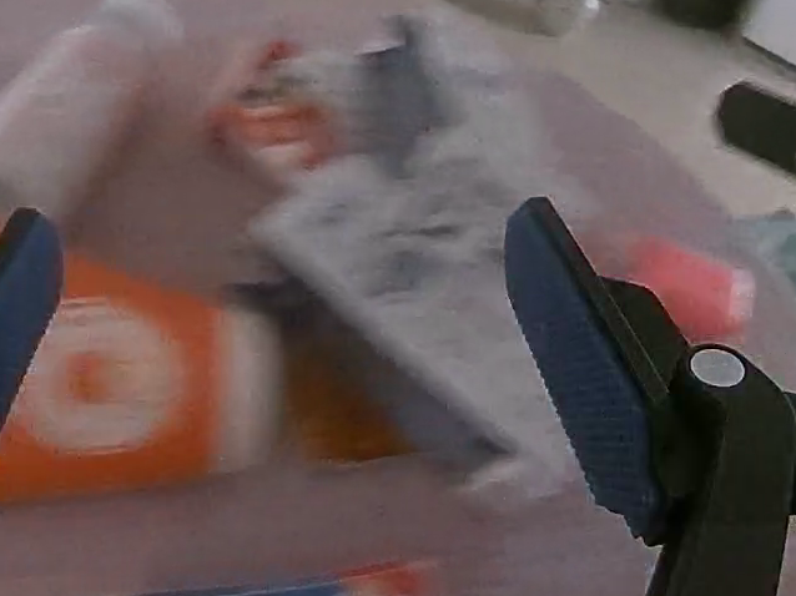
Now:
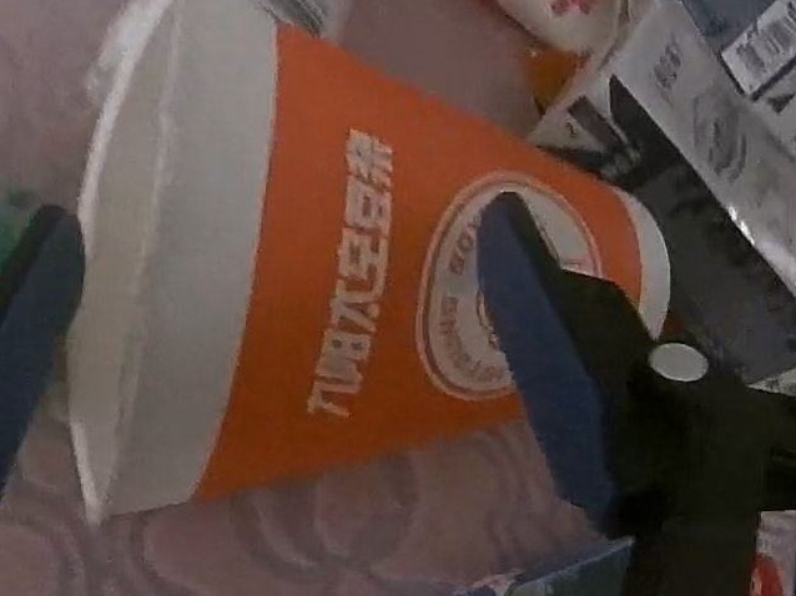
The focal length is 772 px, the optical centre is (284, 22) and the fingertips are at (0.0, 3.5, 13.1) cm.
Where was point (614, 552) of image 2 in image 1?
[240, 593]
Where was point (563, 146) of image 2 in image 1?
[247, 282]
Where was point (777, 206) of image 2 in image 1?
[464, 324]
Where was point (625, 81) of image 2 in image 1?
[287, 231]
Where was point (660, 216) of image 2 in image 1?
[315, 337]
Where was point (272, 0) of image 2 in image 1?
out of view
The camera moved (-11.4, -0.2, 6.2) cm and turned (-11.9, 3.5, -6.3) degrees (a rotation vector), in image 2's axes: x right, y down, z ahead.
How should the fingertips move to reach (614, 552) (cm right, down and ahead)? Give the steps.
Match in image 1: (240, 593)
Lens distortion: too large to triangulate
Depth: about 13.3 cm
Right of the camera: about 7.5 cm
Down from the camera: about 12.1 cm
Offset = (right, down, depth) - fingertips = (7.5, 12.1, 13.3) - (0.0, 3.5, 13.1) = (7.5, 8.6, 0.2) cm
Is that point where the fingertips would close? no
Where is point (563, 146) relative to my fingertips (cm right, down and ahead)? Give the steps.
Match in image 1: (247, 282)
Lens distortion: noticeable, but triangulation still works here
Without the rotation = (247, 282) rotated by (11.9, -3.5, 6.3) degrees = (184, 106)
Parallax in x = 184 - 563 = -379 px
Pixels from centre = 184 - 284 = -100 px
Depth = (focal length * move right - pixels from centre * move ahead) / parallax = (772 * (-11.4) - (-100) * 6.2) / (-379) = (-8800.8 - (-620)) / (-379) = -8180.8 / (-379) = 21.6 cm
Right of the camera: about 8.3 cm
Down from the camera: about 3.7 cm
Offset = (right, down, depth) - fingertips = (8.3, 3.7, 21.6) - (0.0, 3.5, 13.1) = (8.3, 0.2, 8.5) cm
Is that point where the fingertips would close? no
